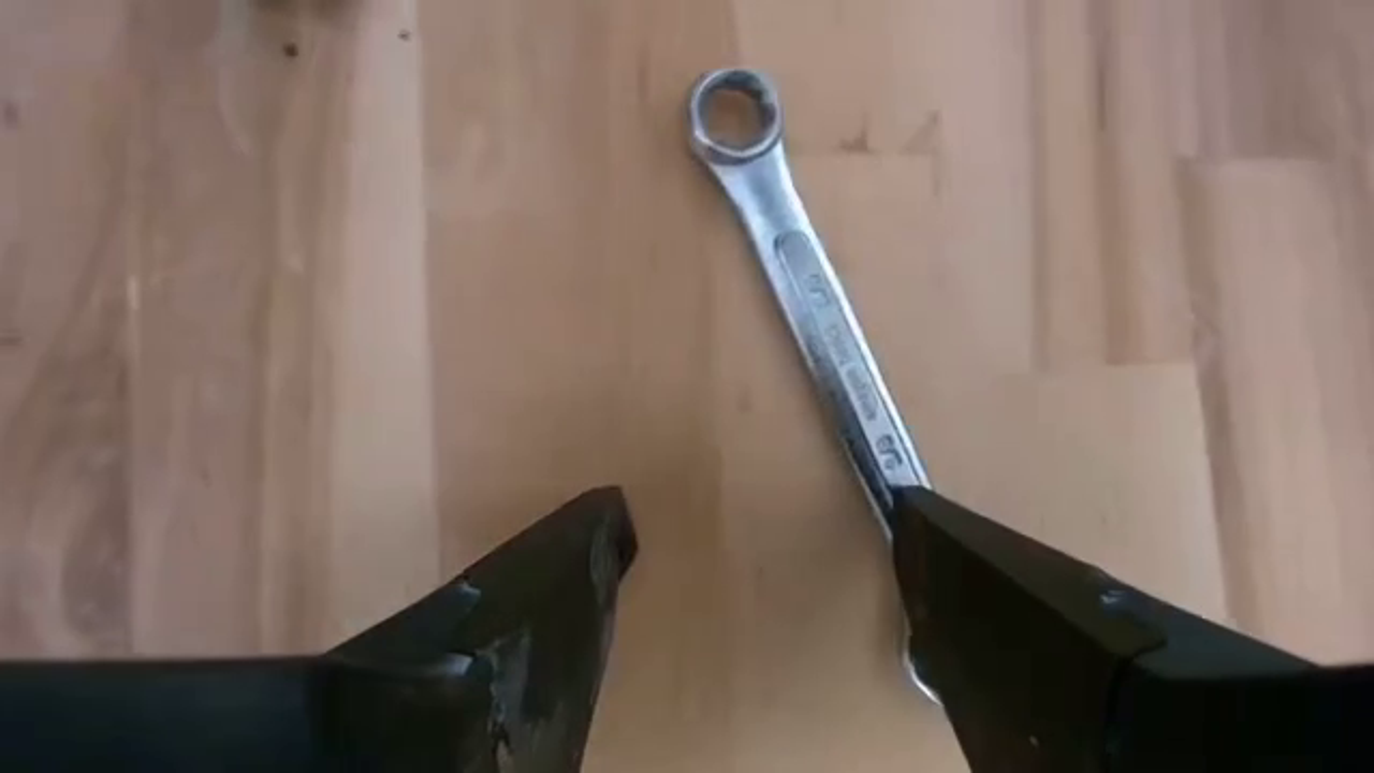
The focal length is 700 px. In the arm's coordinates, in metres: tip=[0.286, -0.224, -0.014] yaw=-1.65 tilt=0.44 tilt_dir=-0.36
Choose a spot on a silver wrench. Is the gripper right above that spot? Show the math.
Silver wrench: at (814, 323)
Going straight down, the gripper lands at: (757, 513)
Error right in the image ~ 0.007 m
Error up in the image ~ 0.029 m
Image right, in the arm's axes = (cos(yaw), sin(yaw)) = (cos(-1.65), sin(-1.65)) = (-0.079, -0.997)
Image up, in the arm's axes = (-sin(yaw), cos(yaw)) = (0.997, -0.079)
Move = error right * image right + error up * image up = 0.007 * (-0.079, -0.997) + 0.029 * (0.997, -0.079) = (0.028, -0.009) m
Target = tip + move = (0.286, -0.224) + (0.028, -0.009) = (0.314, -0.233) m
Distance to move = sqrt(0.028**2 + (-0.009)**2) = 0.029 m
Lined up (within 0.02 m)? 0.029 >= 0.02, so no
